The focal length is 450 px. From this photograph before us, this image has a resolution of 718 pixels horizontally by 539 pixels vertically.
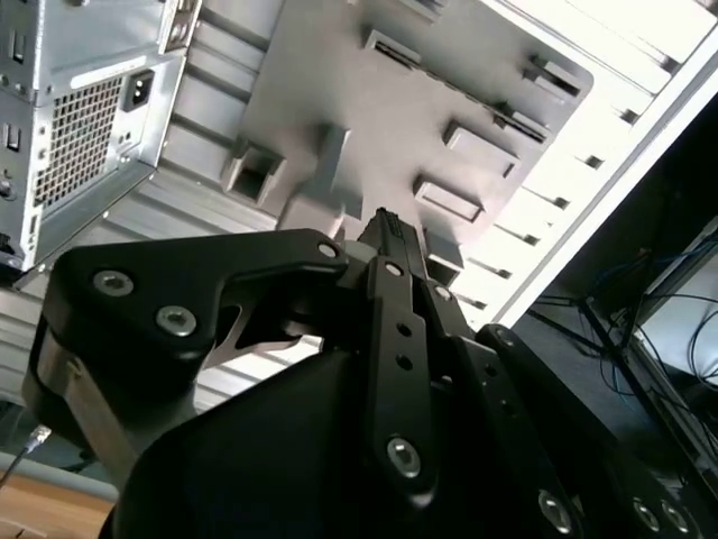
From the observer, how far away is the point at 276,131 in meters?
0.341

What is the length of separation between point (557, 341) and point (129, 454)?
158.9 cm

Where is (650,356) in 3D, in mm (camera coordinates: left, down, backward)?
(-774, 240, -1165)

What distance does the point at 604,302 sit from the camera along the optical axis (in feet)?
4.530

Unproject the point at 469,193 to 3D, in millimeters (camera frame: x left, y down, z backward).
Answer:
(-90, -58, -360)

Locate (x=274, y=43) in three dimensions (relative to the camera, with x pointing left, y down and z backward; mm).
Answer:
(58, -156, -309)

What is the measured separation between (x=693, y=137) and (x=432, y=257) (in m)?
1.166

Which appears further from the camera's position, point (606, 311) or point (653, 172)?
point (606, 311)

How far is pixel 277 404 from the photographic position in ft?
0.241

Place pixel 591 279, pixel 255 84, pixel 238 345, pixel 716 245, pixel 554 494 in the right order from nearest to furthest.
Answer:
pixel 554 494 < pixel 238 345 < pixel 255 84 < pixel 716 245 < pixel 591 279

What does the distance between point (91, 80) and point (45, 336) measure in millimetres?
170

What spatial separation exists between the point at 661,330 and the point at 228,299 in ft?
5.074

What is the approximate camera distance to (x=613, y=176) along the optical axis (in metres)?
0.361

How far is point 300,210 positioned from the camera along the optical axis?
22.1 centimetres

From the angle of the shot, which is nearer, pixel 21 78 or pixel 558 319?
pixel 21 78

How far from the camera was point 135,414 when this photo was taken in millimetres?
71

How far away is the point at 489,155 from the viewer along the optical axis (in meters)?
0.335

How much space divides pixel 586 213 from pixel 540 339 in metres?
1.207

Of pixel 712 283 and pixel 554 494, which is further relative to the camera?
pixel 712 283

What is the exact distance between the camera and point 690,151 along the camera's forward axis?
114.4 centimetres

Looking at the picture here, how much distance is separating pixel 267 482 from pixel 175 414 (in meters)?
0.023

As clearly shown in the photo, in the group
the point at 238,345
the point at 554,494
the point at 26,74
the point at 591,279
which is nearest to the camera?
the point at 554,494

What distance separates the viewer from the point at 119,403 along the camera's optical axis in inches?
2.80
